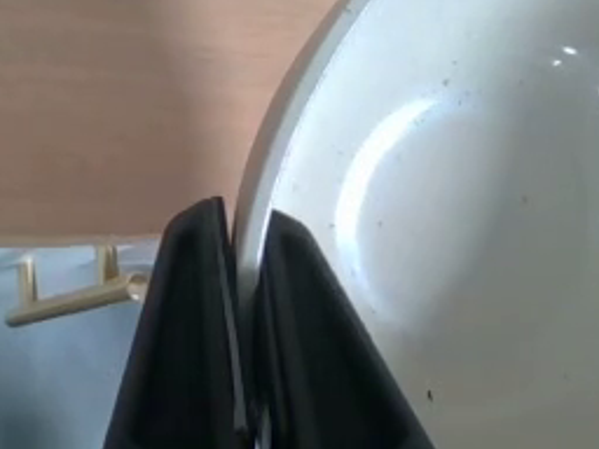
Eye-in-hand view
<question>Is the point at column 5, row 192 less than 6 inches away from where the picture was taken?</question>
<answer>No.</answer>
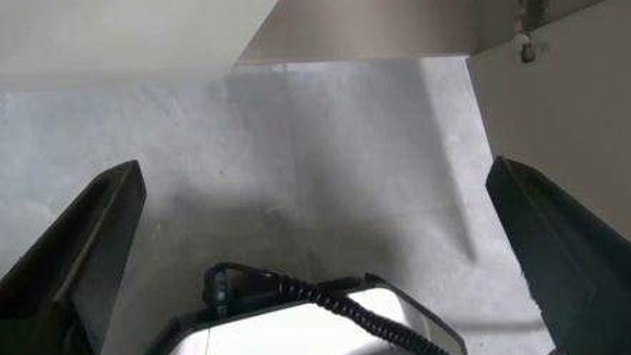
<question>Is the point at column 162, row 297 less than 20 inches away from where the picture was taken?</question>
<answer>No.</answer>
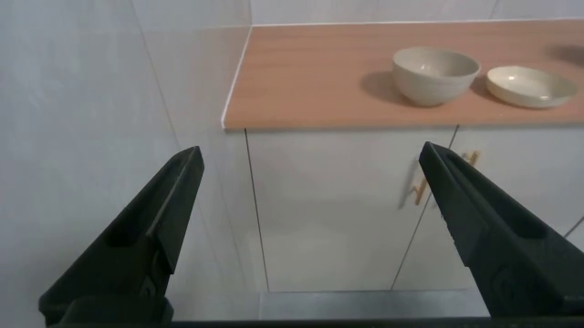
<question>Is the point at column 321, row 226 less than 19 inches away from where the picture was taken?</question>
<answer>No.</answer>
